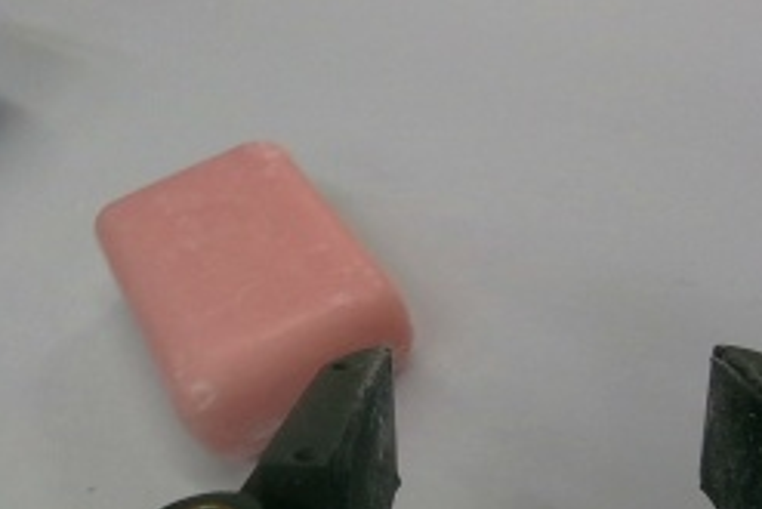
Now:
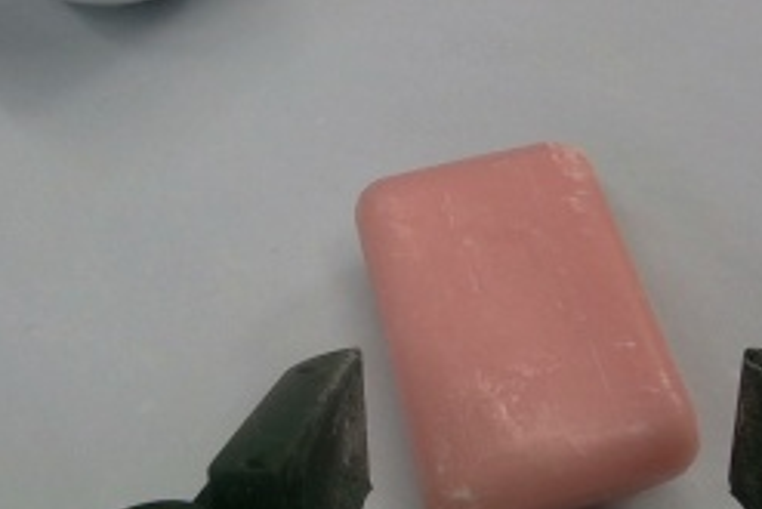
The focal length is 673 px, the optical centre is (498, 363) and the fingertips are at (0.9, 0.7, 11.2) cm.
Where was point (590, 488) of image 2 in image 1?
[314, 359]
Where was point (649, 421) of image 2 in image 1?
[347, 291]
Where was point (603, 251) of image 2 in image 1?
[293, 195]
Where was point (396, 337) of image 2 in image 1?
[133, 300]
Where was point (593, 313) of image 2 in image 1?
[290, 236]
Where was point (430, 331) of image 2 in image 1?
[159, 287]
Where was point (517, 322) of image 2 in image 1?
[228, 260]
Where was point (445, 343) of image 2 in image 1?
[172, 291]
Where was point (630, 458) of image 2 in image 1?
[340, 324]
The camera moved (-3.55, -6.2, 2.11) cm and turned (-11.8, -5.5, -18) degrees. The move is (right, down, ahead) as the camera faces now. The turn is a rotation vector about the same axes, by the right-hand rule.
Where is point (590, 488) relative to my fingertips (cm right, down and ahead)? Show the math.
In image 1: (314, 359)
Lens distortion: small
Corrected for the turn = (314, 359) rotated by (11.8, 5.5, 18) degrees = (409, 174)
Shift in y = 174 − 488 = -314 px
Pixels from centre = 174 − 363 = -189 px
Depth = (focal length × move down − pixels from centre × move ahead) ÷ shift = (673 × (-6.2) − (-189) × 2.11) ÷ (-314) = (-4172.6 − (-398.79)) ÷ (-314) = -3773.81 ÷ (-314) = 12.0 cm
Right of the camera = (x − centre x) × depth ÷ focal length = (590 − 498) × 12.0 ÷ 673 = 1.6 cm
Down from the camera = (y − centre y) × depth ÷ focal length = (488 − 363) × 12.0 ÷ 673 = 2.2 cm
Offset = (right, down, depth) − fingertips = (1.6, 2.2, 12.0) − (0.9, 0.7, 11.2) = (0.7, 1.5, 0.8) cm
Between the fingers? maybe
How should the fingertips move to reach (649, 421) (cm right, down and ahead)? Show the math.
In image 1: (347, 291)
Lens distortion: small
Corrected for the turn = (347, 291) rotated by (11.8, 5.5, 18) degrees = (460, 115)
Shift in y = 115 − 421 = -306 px
Pixels from centre = 115 − 363 = -248 px
Depth = (focal length × move down − pixels from centre × move ahead) ÷ shift = (673 × (-6.2) − (-248) × 2.11) ÷ (-306) = (-4172.6 − (-523.28)) ÷ (-306) = -3649.32 ÷ (-306) = 11.9 cm
Right of the camera = (x − centre x) × depth ÷ focal length = (649 − 498) × 11.9 ÷ 673 = 2.7 cm
Down from the camera = (y − centre y) × depth ÷ focal length = (421 − 363) × 11.9 ÷ 673 = 1.0 cm
Offset = (right, down, depth) − fingertips = (2.7, 1.0, 11.9) − (0.9, 0.7, 11.2) = (1.8, 0.3, 0.7) cm
Between the fingers? maybe
